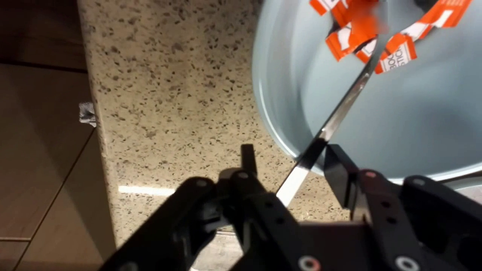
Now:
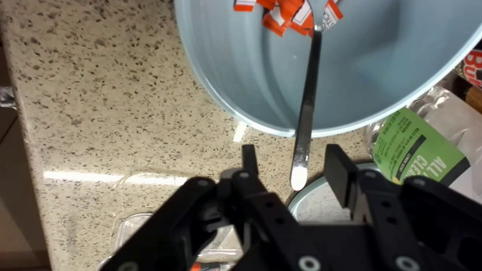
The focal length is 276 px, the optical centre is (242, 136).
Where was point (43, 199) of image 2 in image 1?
[117, 214]
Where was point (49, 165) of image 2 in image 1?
[123, 179]
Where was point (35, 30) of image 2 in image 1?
[116, 38]
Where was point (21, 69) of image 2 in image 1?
[101, 81]
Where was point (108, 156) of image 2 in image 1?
[180, 170]
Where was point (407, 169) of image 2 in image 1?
out of view
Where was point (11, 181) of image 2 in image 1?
[86, 195]
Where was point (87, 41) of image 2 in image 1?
[165, 46]
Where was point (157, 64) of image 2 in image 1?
[235, 66]
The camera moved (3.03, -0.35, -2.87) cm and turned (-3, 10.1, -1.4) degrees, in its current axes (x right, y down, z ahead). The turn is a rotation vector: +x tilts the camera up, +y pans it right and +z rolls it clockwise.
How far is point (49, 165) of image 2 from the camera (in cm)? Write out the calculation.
Same point in image 1: (123, 179)
Lens distortion: small
Corrected for the turn = (123, 179) rotated by (3, -10.1, 1.4) degrees = (60, 164)
Shift in x = 60 - 49 = 11 px
Pixels from centre = 60 - 242 = -182 px
Depth = (focal length × move right - pixels from centre × move ahead) / shift = (276 × 3.03 - (-182) × (-2.87)) / 11 = (836.28 - 522.34) / 11 = 313.94 / 11 = 28.5 cm
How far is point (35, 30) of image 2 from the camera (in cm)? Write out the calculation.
Same point in image 1: (116, 38)
Lens distortion: small
Corrected for the turn = (116, 38) rotated by (3, -10.1, 1.4) degrees = (51, 6)
Shift in y = 6 - 30 = -24 px
Pixels from centre = 6 - 136 = -130 px
Depth = (focal length × move down - pixels from centre × move ahead) / shift = (276 × (-0.35) - (-130) × (-2.87)) / (-24) = (-96.6 - 373.1) / (-24) = -469.7 / (-24) = 19.6 cm
